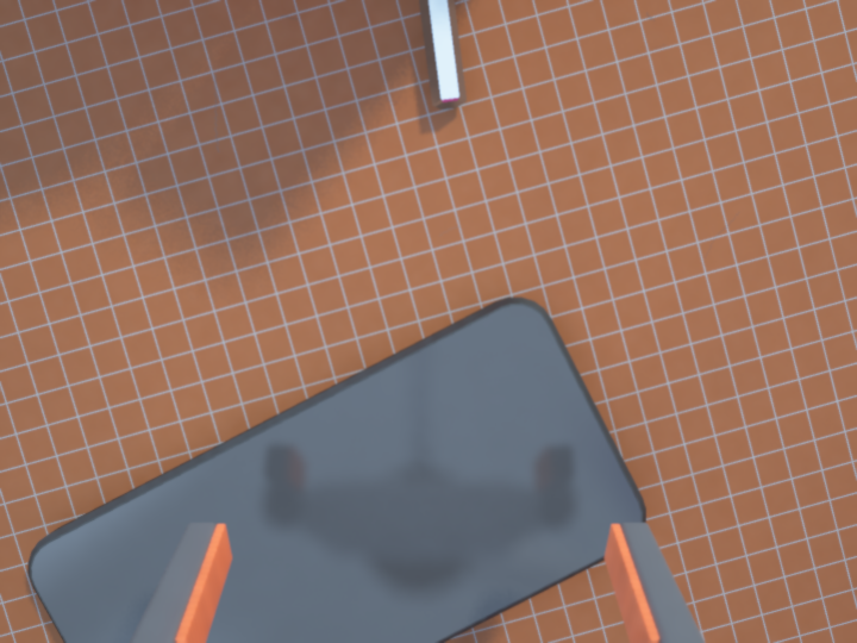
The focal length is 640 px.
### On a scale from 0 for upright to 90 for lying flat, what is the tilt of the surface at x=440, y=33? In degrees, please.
About 90 deg.

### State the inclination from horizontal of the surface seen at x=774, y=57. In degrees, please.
About 0 deg.

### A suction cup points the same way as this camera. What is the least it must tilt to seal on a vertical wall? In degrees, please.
About 87 deg.

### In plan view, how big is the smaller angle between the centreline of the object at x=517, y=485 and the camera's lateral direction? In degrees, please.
About 27 deg.

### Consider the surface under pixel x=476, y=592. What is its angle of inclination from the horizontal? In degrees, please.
About 0 deg.

